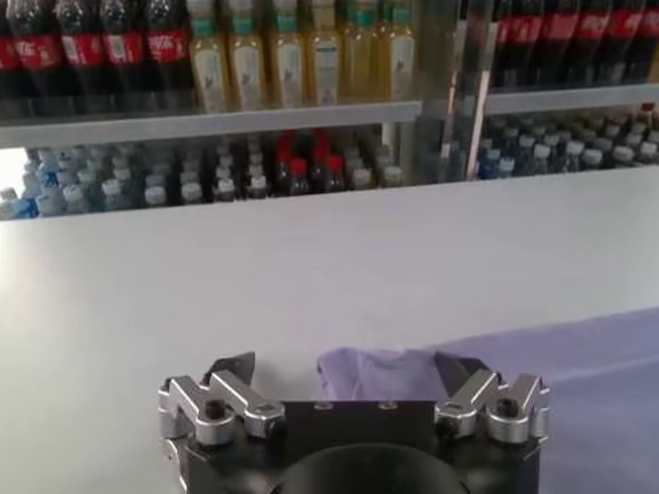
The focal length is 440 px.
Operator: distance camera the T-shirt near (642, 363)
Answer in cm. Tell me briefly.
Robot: Approximately 22.9 centimeters.
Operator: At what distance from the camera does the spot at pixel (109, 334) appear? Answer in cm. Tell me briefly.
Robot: The spot at pixel (109, 334) sits about 24.4 centimeters away.
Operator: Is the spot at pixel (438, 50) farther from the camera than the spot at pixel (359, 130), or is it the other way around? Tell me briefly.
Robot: Farther: the spot at pixel (359, 130)
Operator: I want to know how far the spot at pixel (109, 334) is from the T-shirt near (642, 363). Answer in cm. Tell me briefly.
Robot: I get 28.5 centimeters.
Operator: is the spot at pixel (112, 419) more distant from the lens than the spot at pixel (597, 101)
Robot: no
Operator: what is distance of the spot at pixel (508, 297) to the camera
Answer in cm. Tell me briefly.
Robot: The depth is 27.2 centimeters.
